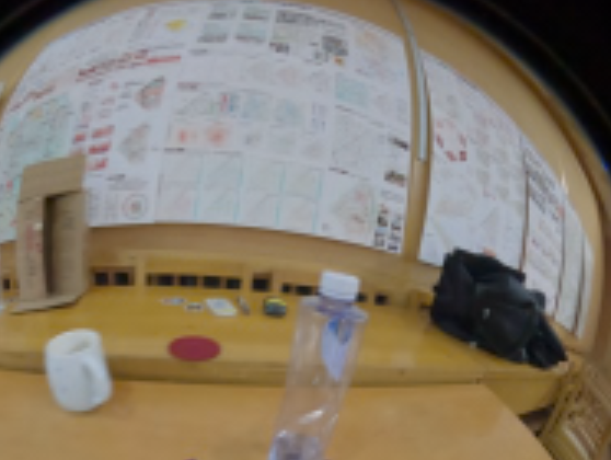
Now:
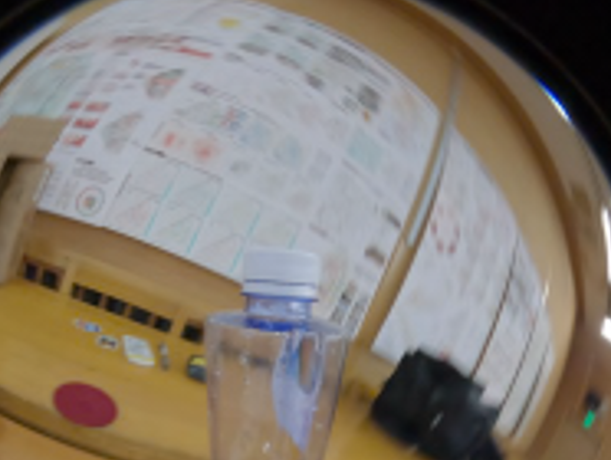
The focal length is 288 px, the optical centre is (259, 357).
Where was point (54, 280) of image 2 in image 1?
[126, 278]
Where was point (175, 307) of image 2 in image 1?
[240, 266]
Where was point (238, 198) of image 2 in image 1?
[261, 164]
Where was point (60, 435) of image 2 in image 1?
[180, 375]
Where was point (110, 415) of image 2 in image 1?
[215, 350]
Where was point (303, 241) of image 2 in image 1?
[329, 182]
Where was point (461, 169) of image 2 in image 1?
[443, 83]
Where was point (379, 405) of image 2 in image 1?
[437, 308]
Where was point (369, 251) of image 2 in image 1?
[388, 175]
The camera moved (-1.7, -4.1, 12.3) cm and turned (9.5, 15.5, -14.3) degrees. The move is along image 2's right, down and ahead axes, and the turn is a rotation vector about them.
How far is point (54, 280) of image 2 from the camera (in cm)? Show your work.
Same point in image 1: (126, 278)
Lens distortion: too large to triangulate
Depth ≈ 62.6 cm
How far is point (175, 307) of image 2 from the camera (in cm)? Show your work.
Same point in image 1: (240, 266)
Lens distortion: small
Without the rotation = (240, 266) rotated by (-9.5, -15.5, 14.3) degrees = (179, 302)
Disparity in y = 302 - 307 = -5 px, too small to triangulate
Depth ≈ 73.2 cm
